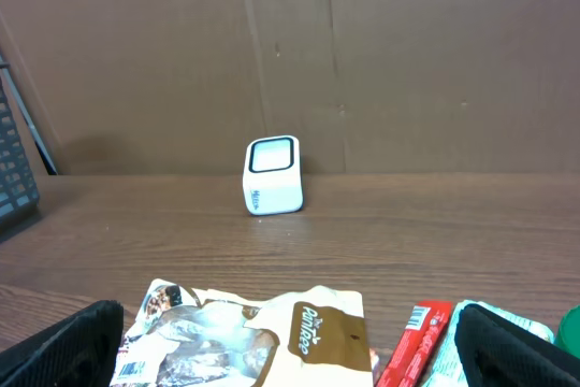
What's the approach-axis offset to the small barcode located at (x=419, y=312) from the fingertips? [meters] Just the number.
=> 0.171
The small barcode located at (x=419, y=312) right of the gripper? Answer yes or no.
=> yes
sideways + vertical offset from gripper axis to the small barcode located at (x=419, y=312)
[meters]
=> right by 0.115, down by 0.159
